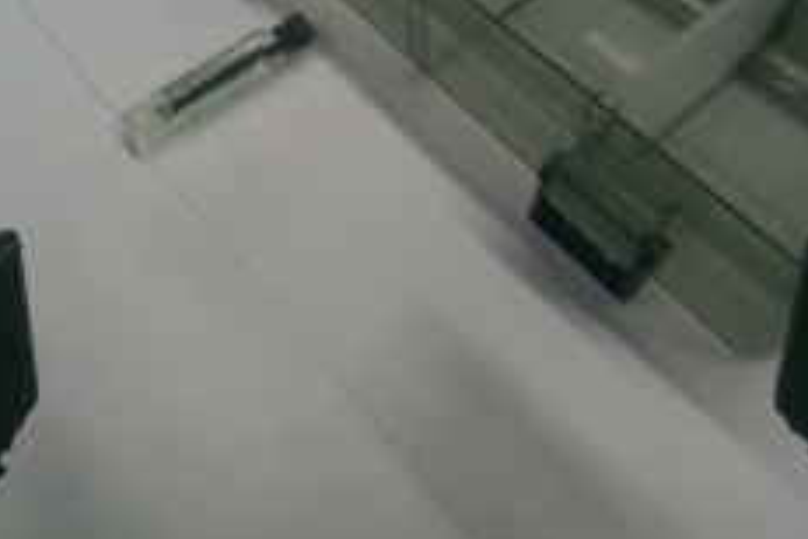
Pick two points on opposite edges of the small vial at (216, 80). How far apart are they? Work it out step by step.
Actual span: about 5.2 cm
Edge pixels: (126, 137), (308, 24)
Apparent span = sqrt((308 - 126)^2 + (137 - 24)^2) = 214 px
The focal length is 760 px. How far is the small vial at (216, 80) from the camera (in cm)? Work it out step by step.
Distance = focal length * actual span / apparent span = 760 * 5.2 / 214 = 18.5 cm
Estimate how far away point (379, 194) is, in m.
0.17
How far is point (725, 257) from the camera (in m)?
0.12
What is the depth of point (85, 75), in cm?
19.9
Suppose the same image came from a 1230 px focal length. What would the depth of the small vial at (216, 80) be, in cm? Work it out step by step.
Distance = focal length * actual span / apparent span = 1230 * 5.2 / 214 = 29.9 cm
